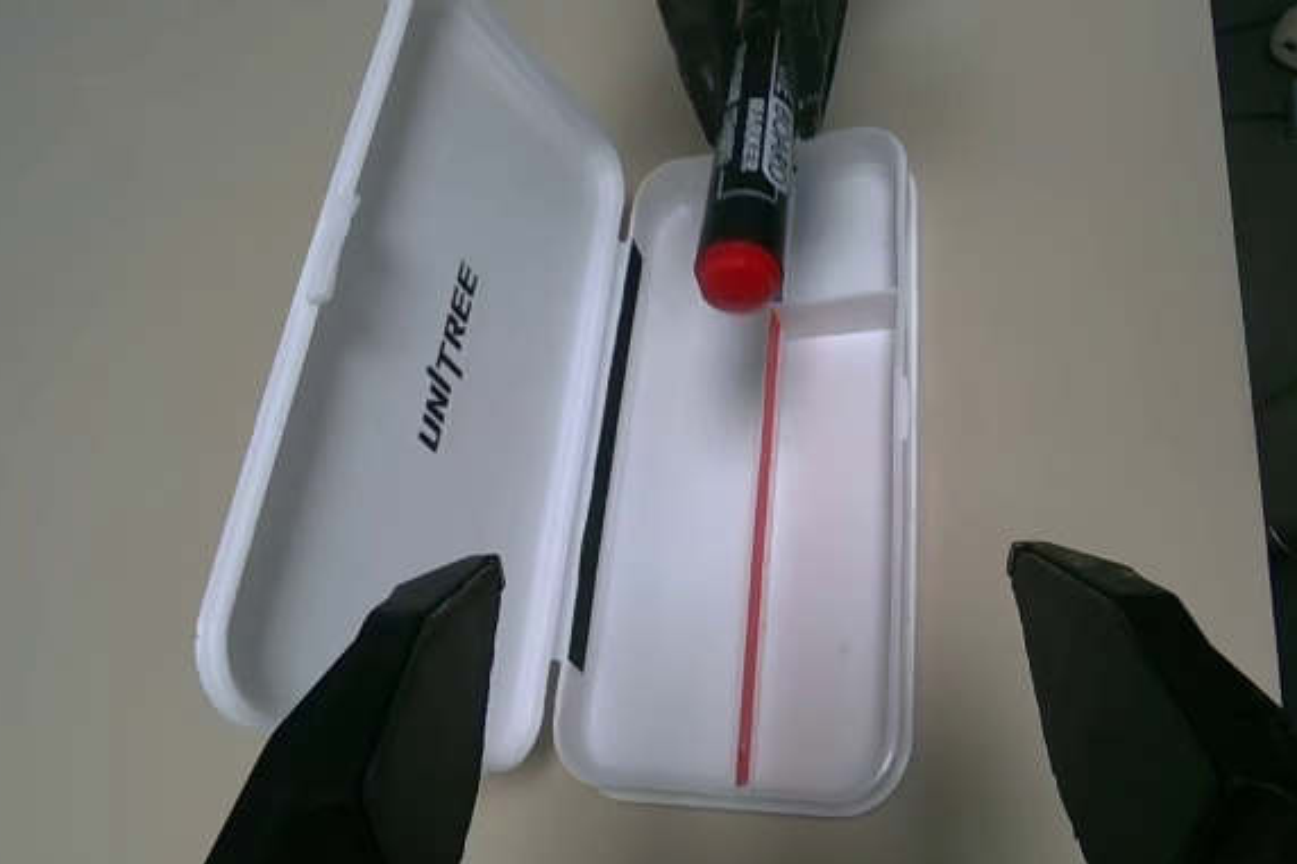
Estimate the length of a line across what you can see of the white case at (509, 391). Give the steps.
True size ≈ 15.0 cm
Opposite edges: (279, 347), (913, 469)
Apparent size = √((913 - 279)² + (469 - 347)²) = 646 px
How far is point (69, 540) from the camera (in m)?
0.310
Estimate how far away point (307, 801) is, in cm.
7.6
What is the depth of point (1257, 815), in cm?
7.3
